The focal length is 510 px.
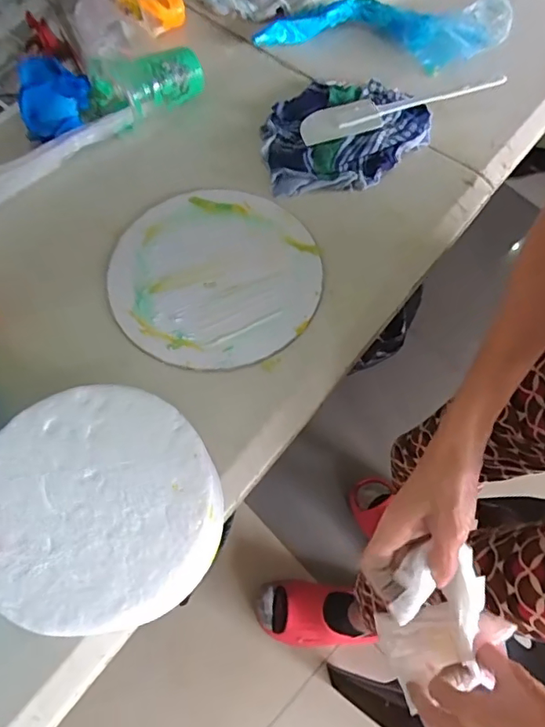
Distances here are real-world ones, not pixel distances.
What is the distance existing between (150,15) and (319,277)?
0.357 metres

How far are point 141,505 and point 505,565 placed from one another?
13.90 inches

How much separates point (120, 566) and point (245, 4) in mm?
625

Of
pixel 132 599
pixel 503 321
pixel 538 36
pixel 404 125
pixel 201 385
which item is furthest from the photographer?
pixel 538 36

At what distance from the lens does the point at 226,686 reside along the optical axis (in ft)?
3.249

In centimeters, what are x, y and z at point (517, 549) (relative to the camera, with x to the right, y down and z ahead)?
(23.1, 17.5, 46.9)

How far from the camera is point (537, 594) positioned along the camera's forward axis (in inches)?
17.05

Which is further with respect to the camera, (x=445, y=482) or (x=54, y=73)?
(x=54, y=73)

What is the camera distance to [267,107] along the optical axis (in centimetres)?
55.5

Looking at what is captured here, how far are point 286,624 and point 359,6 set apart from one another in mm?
997

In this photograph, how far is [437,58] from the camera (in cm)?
57.6

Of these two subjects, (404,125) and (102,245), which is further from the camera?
(404,125)

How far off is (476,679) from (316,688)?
654 millimetres

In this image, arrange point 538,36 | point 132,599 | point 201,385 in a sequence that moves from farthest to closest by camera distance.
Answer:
point 538,36
point 201,385
point 132,599

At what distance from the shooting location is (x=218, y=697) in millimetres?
975

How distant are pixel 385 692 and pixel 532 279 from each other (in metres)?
0.705

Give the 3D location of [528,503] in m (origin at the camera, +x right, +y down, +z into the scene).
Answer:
(0.379, 0.208, 0.741)

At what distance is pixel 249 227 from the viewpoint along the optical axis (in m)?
0.491

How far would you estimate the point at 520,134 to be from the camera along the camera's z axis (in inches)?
21.71

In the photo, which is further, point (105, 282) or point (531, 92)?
point (531, 92)

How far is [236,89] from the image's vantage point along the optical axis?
566 millimetres

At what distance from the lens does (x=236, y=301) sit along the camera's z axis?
0.454 metres

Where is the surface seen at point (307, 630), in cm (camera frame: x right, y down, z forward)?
(6.7, 50.9, 95.9)
